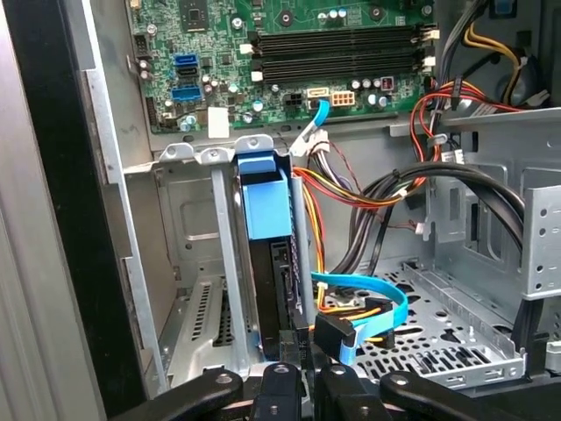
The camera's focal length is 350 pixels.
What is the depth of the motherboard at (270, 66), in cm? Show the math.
Actual size ≈ 23.6 cm
Edge pixels: (137, 66), (430, 66)
Size in pixels = 430 - 137 = 293 px
Distance = focal length × actual size / size in pixels = 350 × 23.6 / 293 = 28.2 cm
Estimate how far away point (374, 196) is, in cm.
27.3
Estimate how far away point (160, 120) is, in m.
0.282
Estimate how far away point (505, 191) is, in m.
0.217
